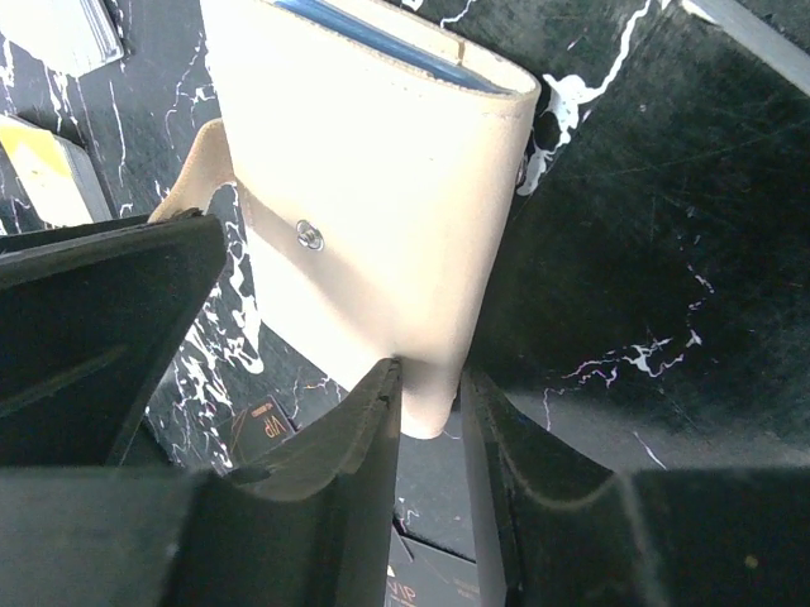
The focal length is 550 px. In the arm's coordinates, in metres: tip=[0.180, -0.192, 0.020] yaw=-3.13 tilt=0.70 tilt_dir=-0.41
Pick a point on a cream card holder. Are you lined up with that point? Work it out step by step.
Cream card holder: at (375, 120)
Where the gripper would land if lowered straight down: (429, 373)
Gap right in the picture ≈ -0.004 m
Gap up in the picture ≈ 0.069 m
Picture right, in the arm's axes = (cos(yaw), sin(yaw)) = (cos(-3.13), sin(-3.13)) = (-1.000, -0.012)
Picture up, in the arm's axes = (-sin(yaw), cos(yaw)) = (0.012, -1.000)
Move = gap right × picture right + gap up × picture up = -0.004 × (-1.000, -0.012) + 0.069 × (0.012, -1.000) = (0.005, -0.069) m
Target = tip + move = (0.180, -0.192) + (0.005, -0.069) = (0.185, -0.261) m
Length of the move = √(0.005² + (-0.069)²) = 0.069 m
Lined up (within 0.02 m)? 0.069 ≥ 0.02, so no
